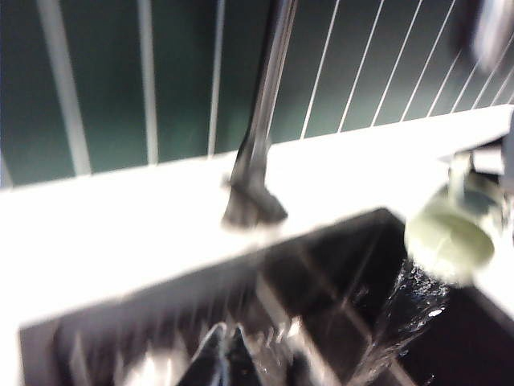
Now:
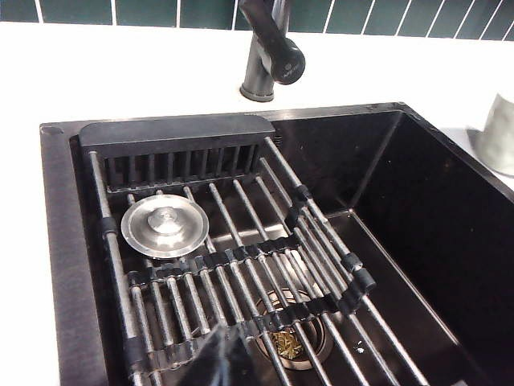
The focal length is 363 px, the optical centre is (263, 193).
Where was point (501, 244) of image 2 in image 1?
[499, 363]
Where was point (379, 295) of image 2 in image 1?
out of view
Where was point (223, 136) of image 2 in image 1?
[211, 292]
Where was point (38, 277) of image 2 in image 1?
out of view
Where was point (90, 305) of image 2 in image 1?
out of view
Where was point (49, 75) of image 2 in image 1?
[18, 236]
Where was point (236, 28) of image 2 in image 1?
[214, 154]
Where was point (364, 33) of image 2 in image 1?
[341, 130]
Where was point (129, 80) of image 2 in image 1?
[106, 225]
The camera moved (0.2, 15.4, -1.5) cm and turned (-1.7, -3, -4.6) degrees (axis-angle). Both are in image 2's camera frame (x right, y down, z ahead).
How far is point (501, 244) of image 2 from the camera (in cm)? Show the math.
Match in image 1: (499, 363)
Lens distortion: small
Corrected for the turn = (499, 363) rotated by (1.7, 3, 4.6) degrees = (509, 375)
Parallax in y = 375 - 244 = 131 px
Pixels from centre = 375 - 193 = 182 px
Depth = (focal length * move down - pixels from centre * move ahead) / parallax = (363 * 15.4 - 182 * (-1.5)) / 131 = (5590.2 - (-273)) / 131 = 5863.2 / 131 = 44.8 cm
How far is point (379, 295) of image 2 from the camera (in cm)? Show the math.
Match in image 1: out of view, so can't triangulate
Depth by eye ~ 55.1 cm
